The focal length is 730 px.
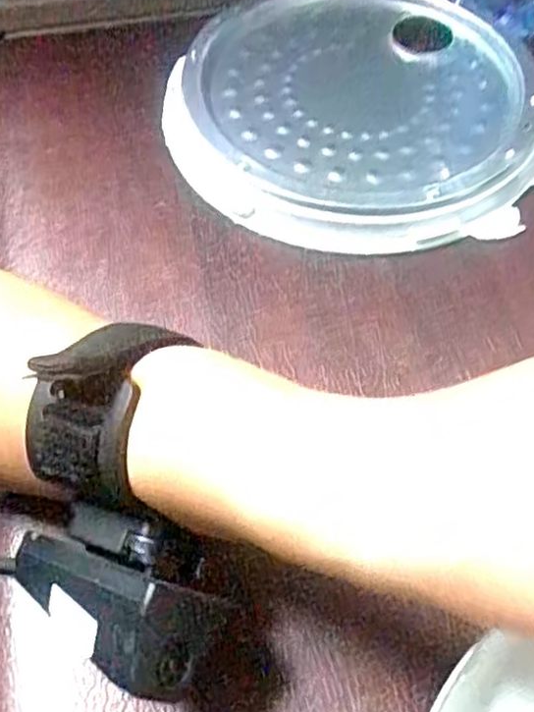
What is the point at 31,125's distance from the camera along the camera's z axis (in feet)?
1.330

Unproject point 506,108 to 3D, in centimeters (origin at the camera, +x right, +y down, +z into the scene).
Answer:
(12.6, -13.0, 38.4)

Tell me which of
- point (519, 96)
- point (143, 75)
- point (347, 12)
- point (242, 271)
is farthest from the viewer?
point (143, 75)

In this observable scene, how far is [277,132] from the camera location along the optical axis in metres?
0.378

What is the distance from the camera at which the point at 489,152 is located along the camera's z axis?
360mm

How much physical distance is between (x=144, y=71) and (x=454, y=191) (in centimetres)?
29.3

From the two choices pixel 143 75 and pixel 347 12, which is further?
pixel 143 75

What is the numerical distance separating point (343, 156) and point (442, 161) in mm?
49

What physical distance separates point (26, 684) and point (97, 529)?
77 millimetres

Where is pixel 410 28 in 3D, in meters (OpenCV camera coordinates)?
(0.082, -0.187, 0.419)

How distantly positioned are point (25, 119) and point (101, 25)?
0.115 m

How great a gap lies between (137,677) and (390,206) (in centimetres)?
23.2

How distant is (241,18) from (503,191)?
0.631 feet

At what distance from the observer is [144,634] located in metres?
0.209

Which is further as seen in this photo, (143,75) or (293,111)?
(143,75)

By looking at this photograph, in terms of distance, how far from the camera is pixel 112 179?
38.1 cm

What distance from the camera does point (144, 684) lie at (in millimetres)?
217

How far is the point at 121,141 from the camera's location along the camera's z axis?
1.311ft

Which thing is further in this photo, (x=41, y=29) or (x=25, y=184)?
(x=41, y=29)

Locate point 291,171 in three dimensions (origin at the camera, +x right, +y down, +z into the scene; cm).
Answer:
(1.2, -9.1, 36.2)

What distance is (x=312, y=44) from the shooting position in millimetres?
425

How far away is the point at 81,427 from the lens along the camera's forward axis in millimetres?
192

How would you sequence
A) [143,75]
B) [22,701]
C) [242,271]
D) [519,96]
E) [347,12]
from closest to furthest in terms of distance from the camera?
1. [22,701]
2. [242,271]
3. [519,96]
4. [347,12]
5. [143,75]
